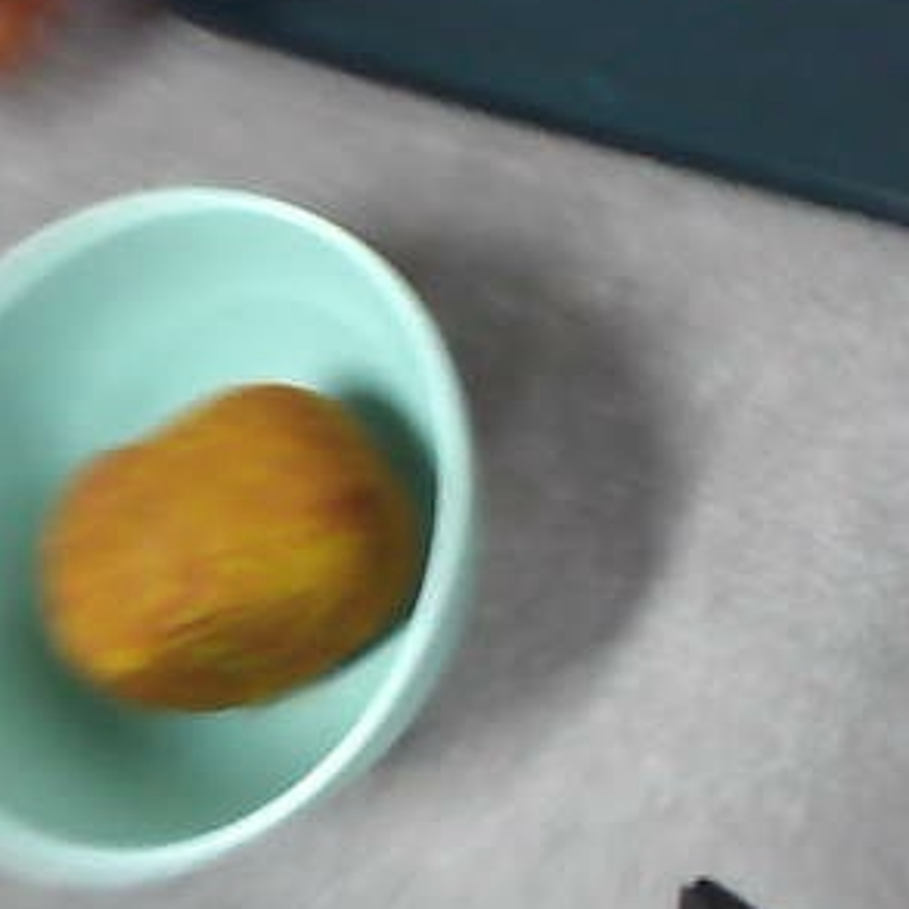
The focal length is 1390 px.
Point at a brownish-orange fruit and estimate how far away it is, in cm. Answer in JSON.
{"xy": [224, 553], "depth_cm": 24.3}
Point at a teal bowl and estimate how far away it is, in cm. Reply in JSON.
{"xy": [156, 302], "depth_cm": 27.2}
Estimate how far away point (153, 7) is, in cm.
33.6
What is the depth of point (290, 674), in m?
0.263
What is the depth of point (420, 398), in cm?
25.6
